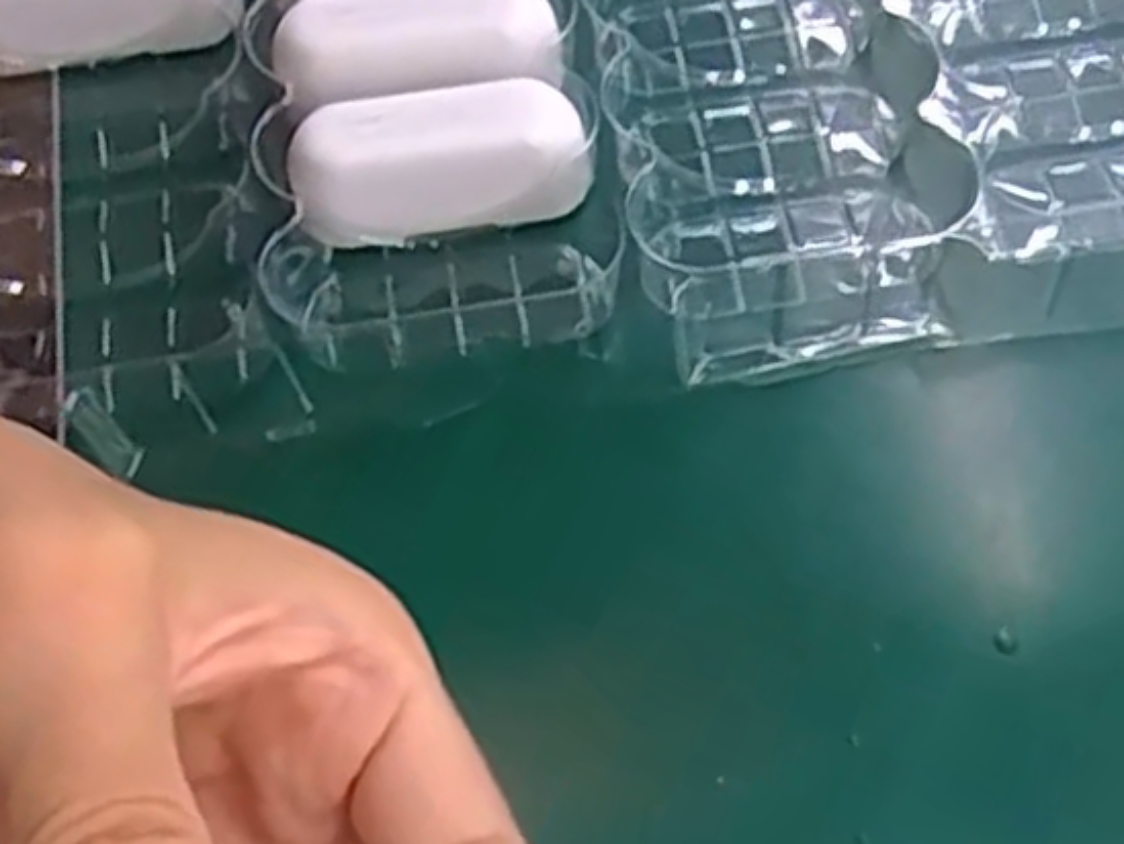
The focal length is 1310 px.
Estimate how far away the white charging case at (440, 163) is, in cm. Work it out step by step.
Opposite edges: (291, 186), (591, 146)
Actual size ~ 6.6 cm
Size in the image = sqrt((591 - 291)**2 + (186 - 146)**2) = 303 px
Depth = focal length * actual size / size in the image = 1310 * 6.6 / 303 = 28.5 cm
